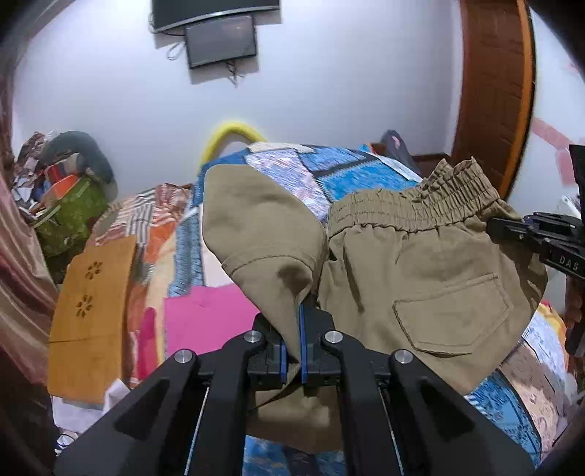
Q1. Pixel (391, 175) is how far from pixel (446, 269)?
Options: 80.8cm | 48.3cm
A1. 48.3cm

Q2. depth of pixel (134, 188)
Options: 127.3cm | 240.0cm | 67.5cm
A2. 127.3cm

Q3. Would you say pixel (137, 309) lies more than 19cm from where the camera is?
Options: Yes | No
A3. Yes

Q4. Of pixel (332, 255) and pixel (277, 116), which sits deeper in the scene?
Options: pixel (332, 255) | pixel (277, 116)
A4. pixel (277, 116)

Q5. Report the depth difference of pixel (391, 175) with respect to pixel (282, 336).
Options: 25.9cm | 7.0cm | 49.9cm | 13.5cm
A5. 49.9cm

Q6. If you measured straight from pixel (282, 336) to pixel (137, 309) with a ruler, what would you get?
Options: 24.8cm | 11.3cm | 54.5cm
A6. 54.5cm

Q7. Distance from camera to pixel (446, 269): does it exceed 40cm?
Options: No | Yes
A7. No

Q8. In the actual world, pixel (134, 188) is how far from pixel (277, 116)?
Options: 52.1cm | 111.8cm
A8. 111.8cm

